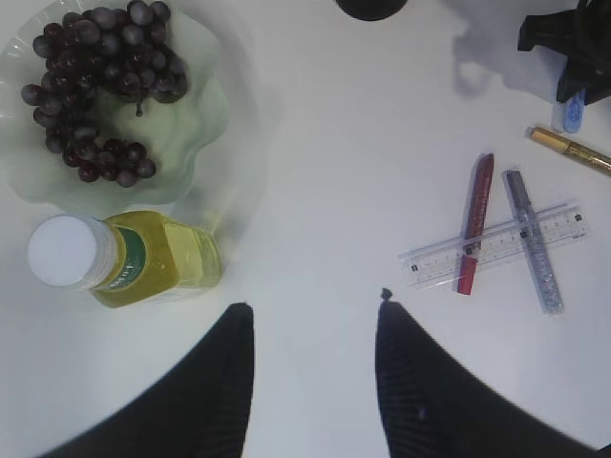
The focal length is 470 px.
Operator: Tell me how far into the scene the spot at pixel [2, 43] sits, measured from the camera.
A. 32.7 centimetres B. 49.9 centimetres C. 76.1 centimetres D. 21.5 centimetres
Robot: B
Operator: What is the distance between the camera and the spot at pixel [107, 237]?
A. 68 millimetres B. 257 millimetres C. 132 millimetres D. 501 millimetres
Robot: B
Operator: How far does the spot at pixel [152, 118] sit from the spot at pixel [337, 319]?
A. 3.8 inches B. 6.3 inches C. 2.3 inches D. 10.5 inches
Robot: D
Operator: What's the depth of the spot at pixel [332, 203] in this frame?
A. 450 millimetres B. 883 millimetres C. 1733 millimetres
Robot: A
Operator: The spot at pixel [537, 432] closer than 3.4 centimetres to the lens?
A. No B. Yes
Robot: A
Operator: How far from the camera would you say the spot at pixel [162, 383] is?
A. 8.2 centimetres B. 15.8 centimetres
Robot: A
